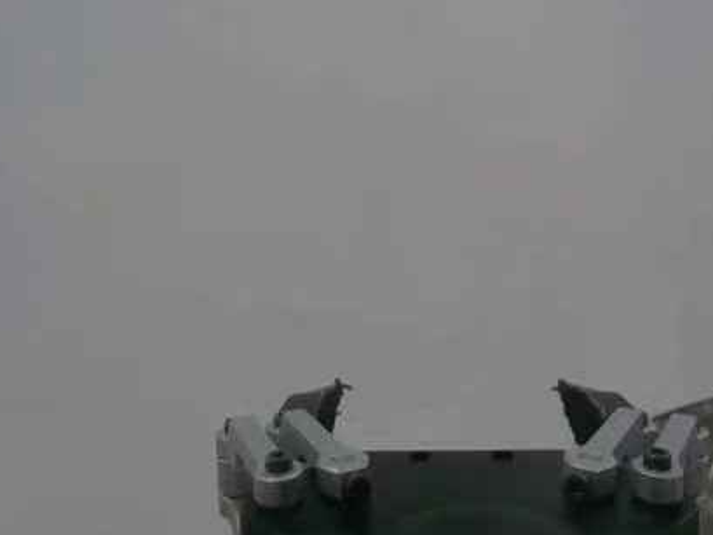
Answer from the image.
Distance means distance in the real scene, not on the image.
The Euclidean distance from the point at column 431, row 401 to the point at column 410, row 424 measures 3.5 centimeters.
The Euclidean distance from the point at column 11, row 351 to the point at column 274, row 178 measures 34.2 centimeters.
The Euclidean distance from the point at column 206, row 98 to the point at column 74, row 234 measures 21.5 centimeters.
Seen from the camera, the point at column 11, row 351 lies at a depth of 66.9 centimeters.
